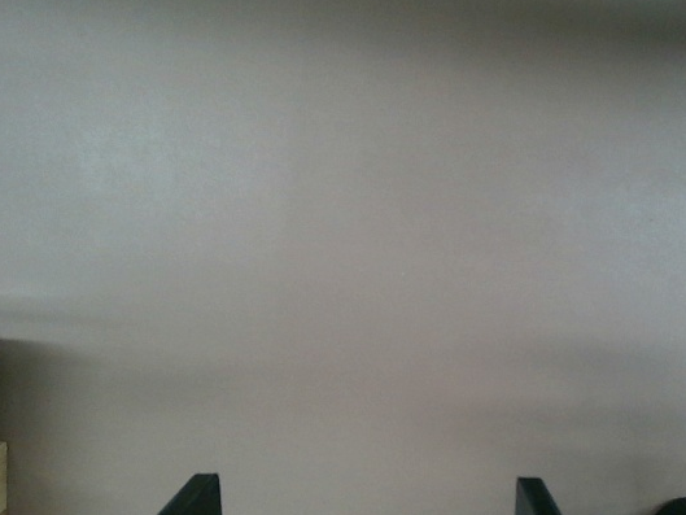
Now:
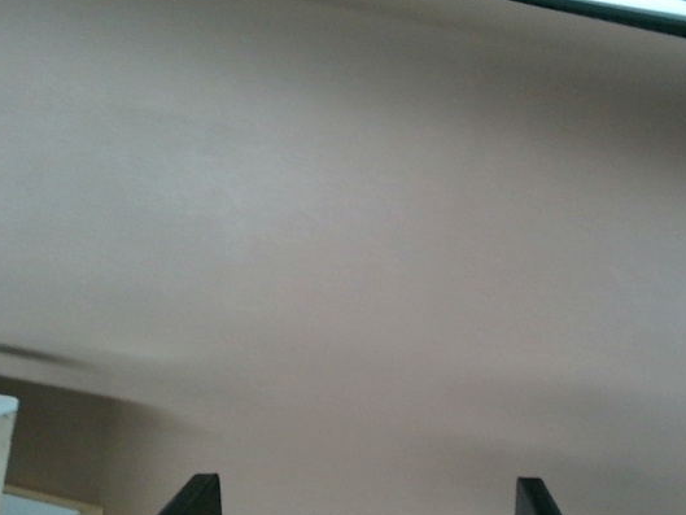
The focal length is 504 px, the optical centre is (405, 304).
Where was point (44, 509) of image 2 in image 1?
out of view
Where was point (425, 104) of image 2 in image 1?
[260, 26]
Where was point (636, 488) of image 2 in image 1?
[492, 363]
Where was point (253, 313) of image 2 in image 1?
[124, 243]
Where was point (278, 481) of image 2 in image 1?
[171, 396]
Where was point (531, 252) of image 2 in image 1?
[374, 159]
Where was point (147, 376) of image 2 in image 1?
[30, 314]
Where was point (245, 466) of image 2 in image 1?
[138, 386]
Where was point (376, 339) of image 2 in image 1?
[243, 254]
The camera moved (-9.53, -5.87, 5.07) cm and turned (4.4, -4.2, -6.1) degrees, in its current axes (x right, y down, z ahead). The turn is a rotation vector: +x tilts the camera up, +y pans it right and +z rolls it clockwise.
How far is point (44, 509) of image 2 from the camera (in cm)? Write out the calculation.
Same point in image 1: out of view, so can't triangulate
Depth ≈ 47.8 cm
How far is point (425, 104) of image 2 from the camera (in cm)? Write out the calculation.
Same point in image 1: (260, 26)
Lens distortion: small
With the camera's turn undone = (260, 26) rotated by (-4.4, 4.2, 6.1) degrees = (330, 67)
Shift in x = 330 − 425 = -95 px
Pixels from centre = 330 − 405 = -75 px
Depth = (focal length × move right − pixels from centre × move ahead) ÷ shift = (504 × (-9.53) − (-75) × 5.07) ÷ (-95) = (-4803.12 − (-380.25)) ÷ (-95) = -4422.87 ÷ (-95) = 46.6 cm
